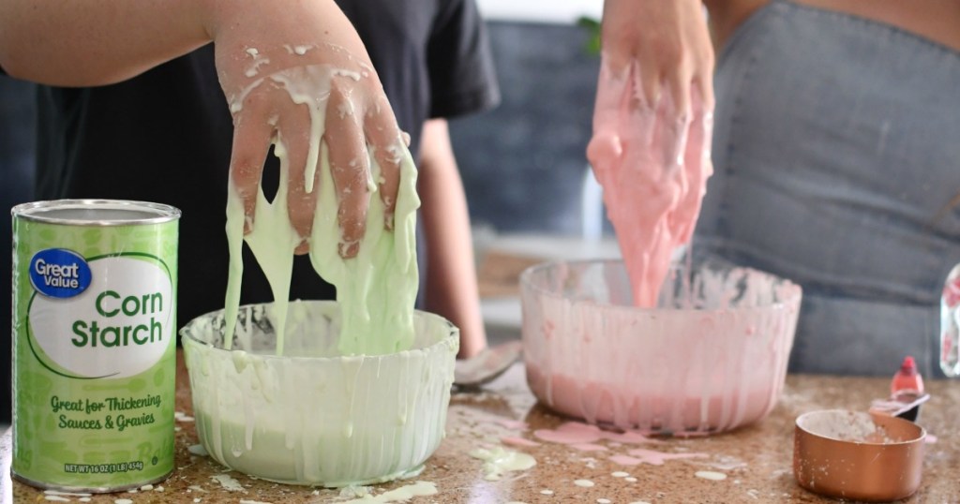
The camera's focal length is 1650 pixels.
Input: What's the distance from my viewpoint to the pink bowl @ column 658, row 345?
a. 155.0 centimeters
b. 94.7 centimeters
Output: b
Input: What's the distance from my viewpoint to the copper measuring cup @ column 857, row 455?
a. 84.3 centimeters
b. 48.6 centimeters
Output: a
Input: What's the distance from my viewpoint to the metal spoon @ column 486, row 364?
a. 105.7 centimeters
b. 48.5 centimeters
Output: a
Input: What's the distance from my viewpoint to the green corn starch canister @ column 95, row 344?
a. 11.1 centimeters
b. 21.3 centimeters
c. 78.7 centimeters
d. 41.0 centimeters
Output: c
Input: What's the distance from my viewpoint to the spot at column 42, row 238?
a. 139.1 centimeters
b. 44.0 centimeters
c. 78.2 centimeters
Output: c
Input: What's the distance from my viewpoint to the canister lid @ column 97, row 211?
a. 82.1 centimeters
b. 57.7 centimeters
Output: a
